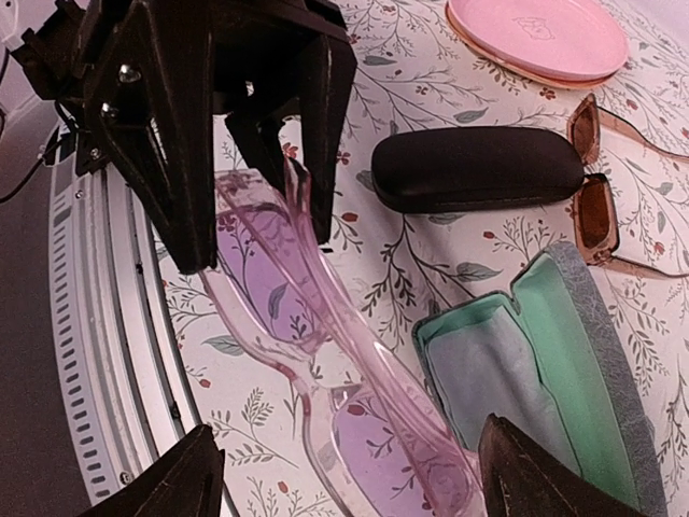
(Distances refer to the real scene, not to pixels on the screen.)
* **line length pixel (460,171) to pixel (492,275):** 7.3 centimetres
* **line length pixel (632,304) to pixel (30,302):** 53.0 centimetres
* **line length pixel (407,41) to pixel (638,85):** 26.8 centimetres
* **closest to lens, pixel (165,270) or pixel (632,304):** pixel (632,304)
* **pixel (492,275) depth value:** 23.5 centimetres
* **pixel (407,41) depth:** 33.4 centimetres
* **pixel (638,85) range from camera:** 28.7 centimetres
